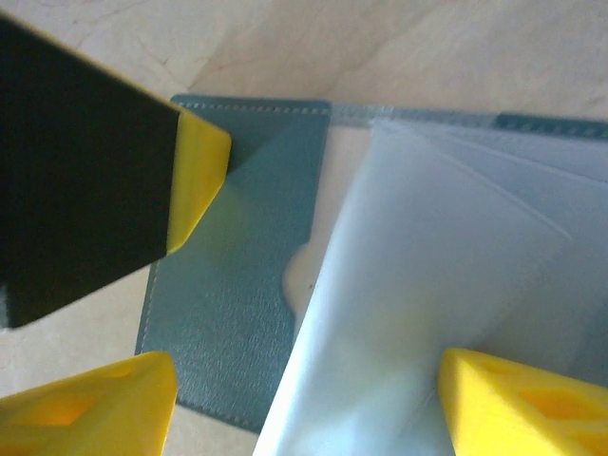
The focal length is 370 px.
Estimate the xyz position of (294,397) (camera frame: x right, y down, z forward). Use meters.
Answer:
(-0.002, 0.051, 0.113)

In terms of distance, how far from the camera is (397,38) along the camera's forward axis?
0.098 metres

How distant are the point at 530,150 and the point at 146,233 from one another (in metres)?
0.093

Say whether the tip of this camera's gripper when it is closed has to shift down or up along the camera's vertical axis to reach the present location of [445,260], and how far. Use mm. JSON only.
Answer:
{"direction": "up", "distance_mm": 27}

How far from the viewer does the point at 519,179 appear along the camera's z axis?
0.291 ft

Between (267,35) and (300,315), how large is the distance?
8.7 centimetres

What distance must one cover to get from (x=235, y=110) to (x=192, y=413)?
0.112 meters

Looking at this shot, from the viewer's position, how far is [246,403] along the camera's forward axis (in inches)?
5.03

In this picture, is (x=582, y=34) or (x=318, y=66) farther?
(x=318, y=66)

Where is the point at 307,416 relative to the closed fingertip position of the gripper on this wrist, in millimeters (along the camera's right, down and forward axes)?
(1, 21, 18)

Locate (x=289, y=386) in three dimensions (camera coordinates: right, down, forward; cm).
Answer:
(-0.3, 4.9, 11.6)

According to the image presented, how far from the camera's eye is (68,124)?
0.214 feet

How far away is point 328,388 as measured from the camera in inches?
4.24

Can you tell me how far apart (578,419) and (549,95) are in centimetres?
6.8

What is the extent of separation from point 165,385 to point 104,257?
3.4 cm

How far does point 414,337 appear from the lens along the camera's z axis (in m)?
0.098

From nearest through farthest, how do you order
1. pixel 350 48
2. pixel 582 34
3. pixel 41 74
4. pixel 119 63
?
pixel 41 74 → pixel 582 34 → pixel 350 48 → pixel 119 63

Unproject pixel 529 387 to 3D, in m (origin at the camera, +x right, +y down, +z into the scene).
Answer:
(0.043, 0.030, 0.070)

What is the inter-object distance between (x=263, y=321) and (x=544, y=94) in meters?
0.100

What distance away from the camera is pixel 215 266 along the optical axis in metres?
0.129

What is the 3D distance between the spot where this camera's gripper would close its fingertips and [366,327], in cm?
2.1

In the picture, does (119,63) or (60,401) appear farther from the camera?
(119,63)

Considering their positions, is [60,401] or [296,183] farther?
[296,183]

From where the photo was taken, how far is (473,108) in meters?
0.093

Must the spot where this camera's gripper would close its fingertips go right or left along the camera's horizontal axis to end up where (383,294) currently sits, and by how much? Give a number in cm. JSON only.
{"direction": "right", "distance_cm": 2.1}

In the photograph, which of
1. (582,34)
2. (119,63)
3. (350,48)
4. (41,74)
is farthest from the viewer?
(119,63)

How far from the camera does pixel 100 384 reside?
0.241ft
